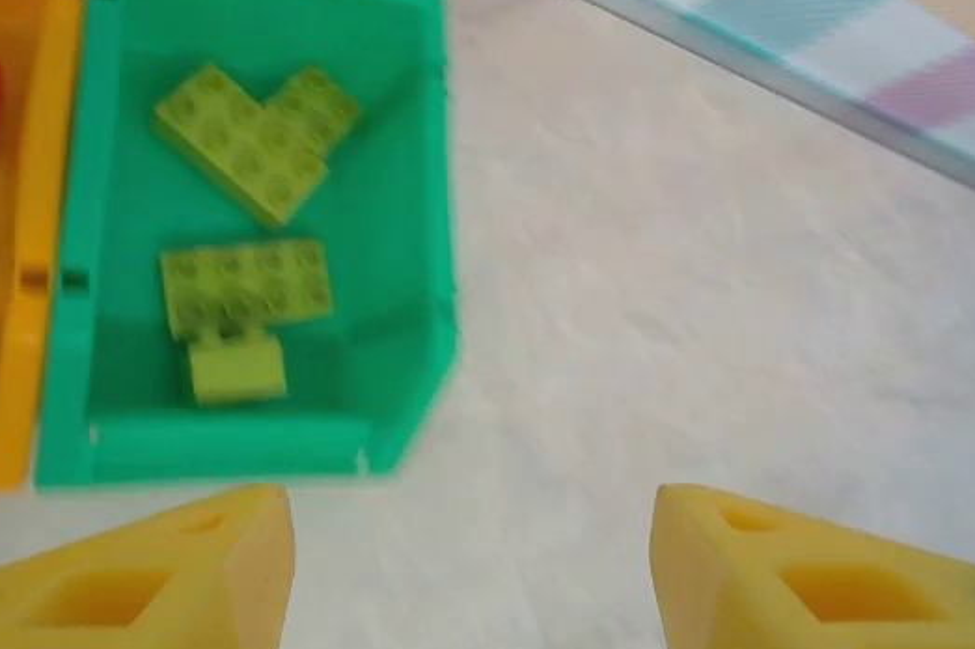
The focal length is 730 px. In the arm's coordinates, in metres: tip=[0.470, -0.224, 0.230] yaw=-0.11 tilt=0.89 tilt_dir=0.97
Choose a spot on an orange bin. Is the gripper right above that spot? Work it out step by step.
Orange bin: pixel (13, 355)
Going straight down, the gripper lands at: (179, 492)
Gap right in the image: about -0.057 m
Gap up in the image: about 0.036 m
Image right, in the arm's axes = (cos(yaw), sin(yaw)) = (cos(-0.11), sin(-0.11)) = (0.994, -0.110)
Image up, in the arm's axes = (-sin(yaw), cos(yaw)) = (0.110, 0.994)
Move = gap right * image right + gap up * image up = -0.057 * (0.994, -0.110) + 0.036 * (0.110, 0.994) = (-0.053, 0.042) m
Target = tip + move = (0.470, -0.224) + (-0.053, 0.042) = (0.417, -0.182) m
Distance to move = sqrt((-0.053)^2 + 0.042^2) = 0.068 m
Lined up (within 0.02 m)? 0.068 >= 0.02, so no
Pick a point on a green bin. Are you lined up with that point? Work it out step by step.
Green bin: pixel (254, 446)
Going straight down, the gripper lands at: (179, 492)
Gap right in the image: about 0.015 m
Gap up in the image: about 0.016 m
Image right, in the arm's axes = (cos(yaw), sin(yaw)) = (cos(-0.11), sin(-0.11)) = (0.994, -0.110)
Image up, in the arm's axes = (-sin(yaw), cos(yaw)) = (0.110, 0.994)
Move = gap right * image right + gap up * image up = 0.015 * (0.994, -0.110) + 0.016 * (0.110, 0.994) = (0.017, 0.014) m
Target = tip + move = (0.470, -0.224) + (0.017, 0.014) = (0.487, -0.210) m
Distance to move = sqrt(0.017^2 + 0.014^2) = 0.022 m
Lined up (within 0.02 m)? 0.022 >= 0.02, so no
